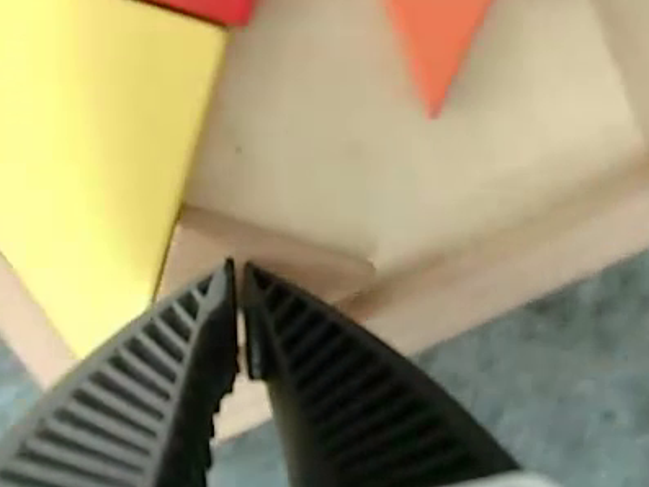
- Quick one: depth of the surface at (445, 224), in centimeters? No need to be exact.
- About 13 cm.
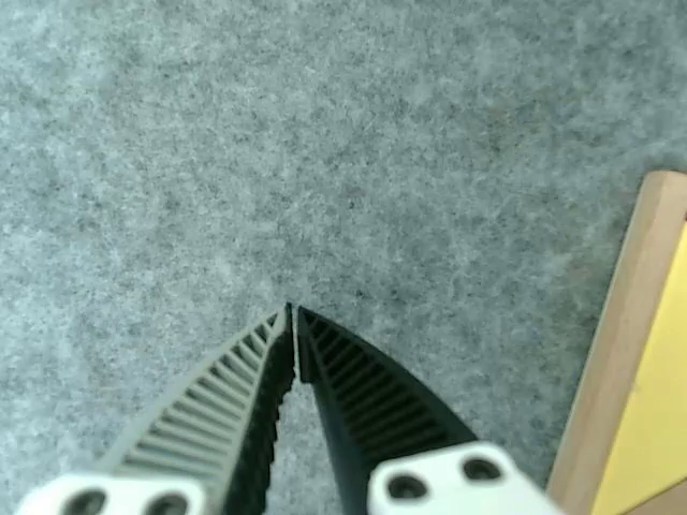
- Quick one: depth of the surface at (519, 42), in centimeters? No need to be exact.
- About 15 cm.
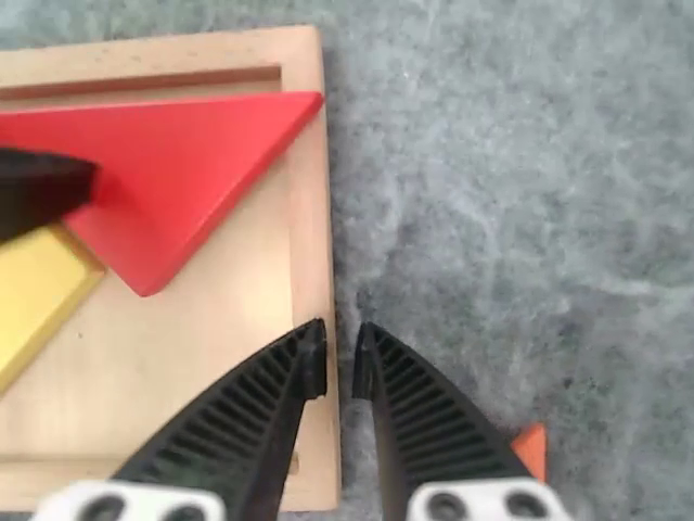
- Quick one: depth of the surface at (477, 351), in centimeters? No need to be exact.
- About 12 cm.
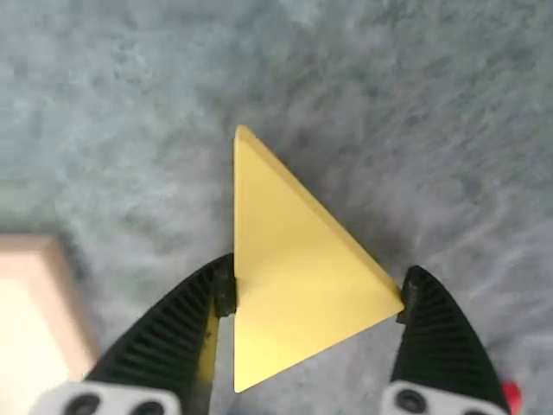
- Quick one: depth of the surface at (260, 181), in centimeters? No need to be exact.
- About 10 cm.
